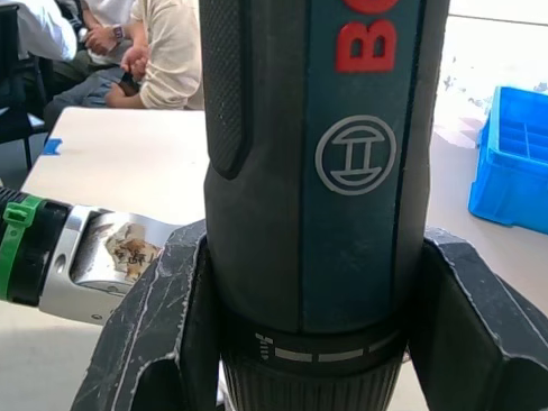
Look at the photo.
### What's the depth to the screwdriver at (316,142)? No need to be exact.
2 in.

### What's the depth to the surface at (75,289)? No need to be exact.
9 in.

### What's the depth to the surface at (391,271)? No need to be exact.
3 in.

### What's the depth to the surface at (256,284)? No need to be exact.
3 in.

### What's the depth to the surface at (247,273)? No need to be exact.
3 in.

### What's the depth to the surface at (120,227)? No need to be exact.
10 in.

